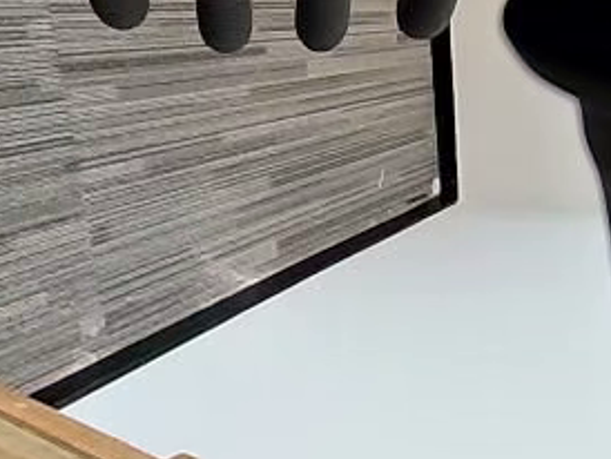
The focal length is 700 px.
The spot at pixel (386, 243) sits 138.1 cm from the camera.
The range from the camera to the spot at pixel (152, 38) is 98.0 cm.
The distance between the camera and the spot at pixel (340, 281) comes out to 116.7 cm.
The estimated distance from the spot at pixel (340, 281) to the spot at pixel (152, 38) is 48.7 cm.
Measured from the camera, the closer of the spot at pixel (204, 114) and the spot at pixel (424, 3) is the spot at pixel (424, 3).
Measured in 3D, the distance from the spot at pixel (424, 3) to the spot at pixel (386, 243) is 122.6 cm.
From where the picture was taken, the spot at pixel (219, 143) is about 110.2 cm away.
